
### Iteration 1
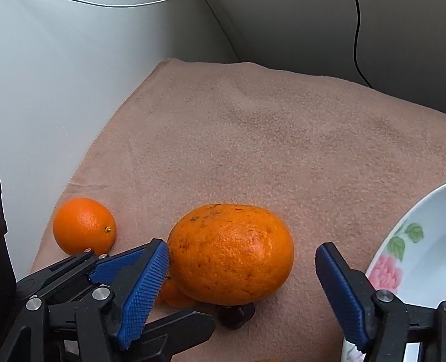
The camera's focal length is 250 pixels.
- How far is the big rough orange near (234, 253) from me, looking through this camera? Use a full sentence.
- The big rough orange near (234, 253) sits 4.2 in from the camera.

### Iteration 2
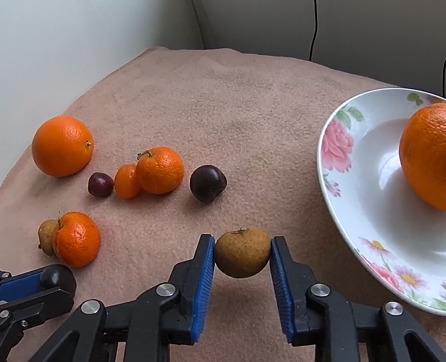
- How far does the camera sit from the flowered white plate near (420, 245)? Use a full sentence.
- The flowered white plate near (420, 245) has a depth from the camera of 4.4 in.
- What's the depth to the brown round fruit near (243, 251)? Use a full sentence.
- The distance between the lens and the brown round fruit near (243, 251) is 4.3 in.
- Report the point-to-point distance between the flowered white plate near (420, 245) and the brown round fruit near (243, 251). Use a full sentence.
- Between the flowered white plate near (420, 245) and the brown round fruit near (243, 251), the distance is 4.4 in.
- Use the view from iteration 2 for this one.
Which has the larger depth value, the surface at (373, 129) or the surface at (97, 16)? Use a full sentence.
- Of the surface at (373, 129) and the surface at (97, 16), the more distant from the viewpoint is the surface at (97, 16).

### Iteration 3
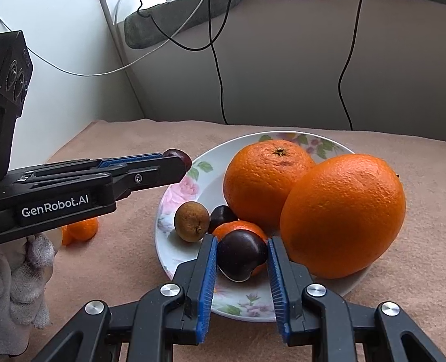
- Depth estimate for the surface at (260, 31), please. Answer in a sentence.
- The distance from the camera to the surface at (260, 31) comes out to 13.9 in.
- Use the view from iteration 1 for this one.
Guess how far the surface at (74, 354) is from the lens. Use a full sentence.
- Along the camera's viewing axis, the surface at (74, 354) is 2.8 in out.
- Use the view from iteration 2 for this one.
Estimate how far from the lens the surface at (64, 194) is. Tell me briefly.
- The depth at the surface at (64, 194) is 8.6 in.
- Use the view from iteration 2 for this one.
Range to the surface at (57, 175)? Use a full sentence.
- Measured from the camera, the surface at (57, 175) is 8.8 in away.
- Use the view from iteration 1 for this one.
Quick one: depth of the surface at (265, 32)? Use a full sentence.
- Measured from the camera, the surface at (265, 32) is 14.3 in away.
